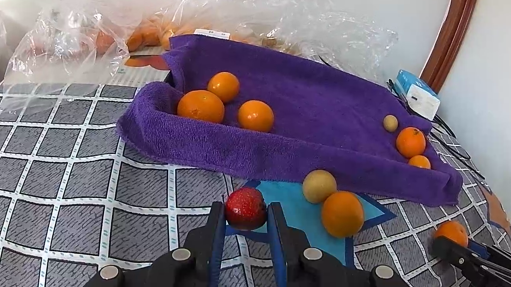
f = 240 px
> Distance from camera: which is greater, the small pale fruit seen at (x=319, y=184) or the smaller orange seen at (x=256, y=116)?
Looks like the smaller orange.
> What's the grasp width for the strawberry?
Just about 2.0 cm.
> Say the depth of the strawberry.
11.2 cm from the camera.
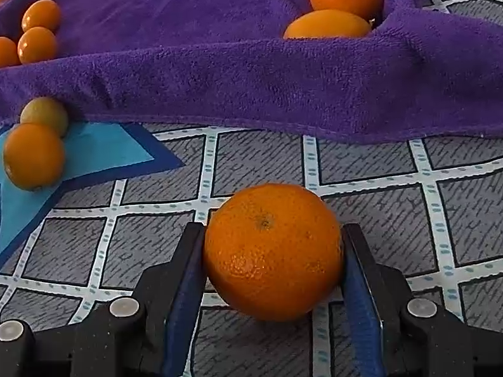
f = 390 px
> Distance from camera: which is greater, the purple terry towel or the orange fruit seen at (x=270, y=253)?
Looks like the purple terry towel.
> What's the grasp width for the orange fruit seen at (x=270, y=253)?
Just about 3.8 cm.
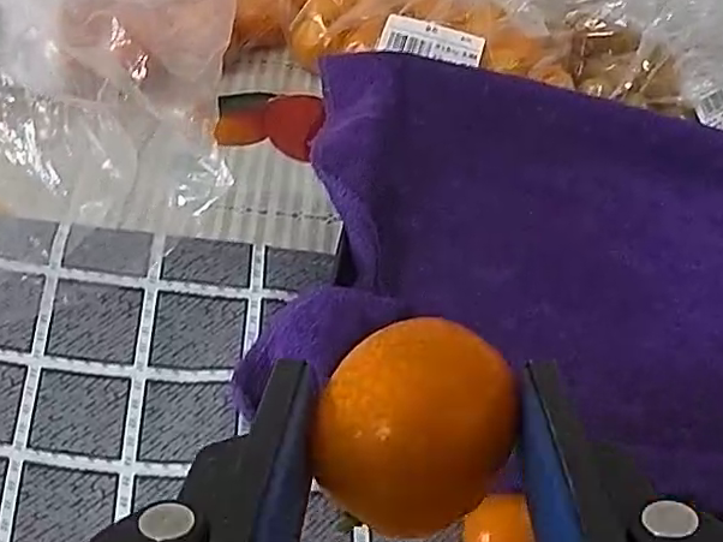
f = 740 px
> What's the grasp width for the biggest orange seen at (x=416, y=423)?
Just about 2.9 cm.
